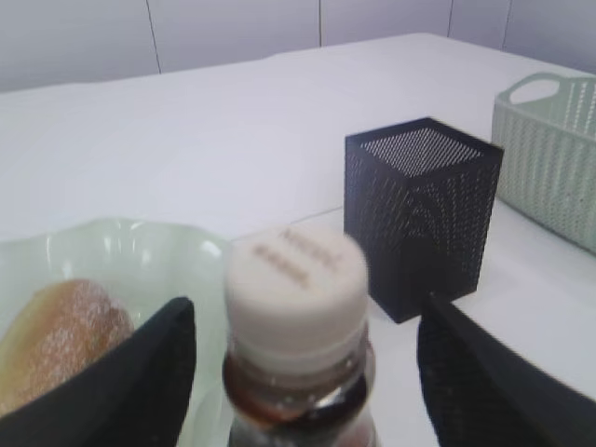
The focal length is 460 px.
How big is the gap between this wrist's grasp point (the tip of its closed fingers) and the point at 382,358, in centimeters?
17.9

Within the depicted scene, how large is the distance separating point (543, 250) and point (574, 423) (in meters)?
0.340

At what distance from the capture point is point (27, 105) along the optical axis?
0.736m

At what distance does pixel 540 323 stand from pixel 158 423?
28.0 cm

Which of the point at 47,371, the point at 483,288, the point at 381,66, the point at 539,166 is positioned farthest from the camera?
the point at 381,66

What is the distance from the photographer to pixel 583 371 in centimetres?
26.7

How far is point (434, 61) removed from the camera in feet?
2.962

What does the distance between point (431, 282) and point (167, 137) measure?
16.79 inches

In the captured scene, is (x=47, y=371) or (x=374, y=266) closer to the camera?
(x=47, y=371)

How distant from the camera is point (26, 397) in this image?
209 millimetres

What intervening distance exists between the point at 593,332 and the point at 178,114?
58.2cm

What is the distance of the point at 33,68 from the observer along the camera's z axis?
2.557ft

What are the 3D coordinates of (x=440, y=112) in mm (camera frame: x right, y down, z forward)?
(203, -137, 656)

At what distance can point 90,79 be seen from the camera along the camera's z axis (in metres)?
0.821

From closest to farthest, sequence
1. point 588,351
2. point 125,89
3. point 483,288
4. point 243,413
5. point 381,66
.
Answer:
point 243,413 < point 588,351 < point 483,288 < point 125,89 < point 381,66

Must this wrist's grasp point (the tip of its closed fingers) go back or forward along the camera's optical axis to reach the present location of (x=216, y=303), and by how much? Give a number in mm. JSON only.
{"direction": "forward", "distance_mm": 159}

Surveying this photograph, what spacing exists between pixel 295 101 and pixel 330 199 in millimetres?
319

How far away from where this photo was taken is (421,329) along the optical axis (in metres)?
0.115

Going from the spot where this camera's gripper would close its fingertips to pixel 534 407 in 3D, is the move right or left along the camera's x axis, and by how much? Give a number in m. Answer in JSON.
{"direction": "right", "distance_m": 0.034}

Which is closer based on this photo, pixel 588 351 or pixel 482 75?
pixel 588 351

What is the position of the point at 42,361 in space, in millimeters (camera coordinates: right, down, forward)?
(-123, 74, 222)

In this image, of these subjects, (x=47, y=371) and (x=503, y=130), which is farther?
(x=503, y=130)

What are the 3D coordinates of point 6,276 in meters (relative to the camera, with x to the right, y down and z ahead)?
(-0.186, 0.043, 0.296)

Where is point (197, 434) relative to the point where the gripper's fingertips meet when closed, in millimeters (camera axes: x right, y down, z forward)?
(-55, 87, 123)

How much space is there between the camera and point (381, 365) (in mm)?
278

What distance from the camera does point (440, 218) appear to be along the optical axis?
27.8cm

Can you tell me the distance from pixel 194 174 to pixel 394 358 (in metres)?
0.317
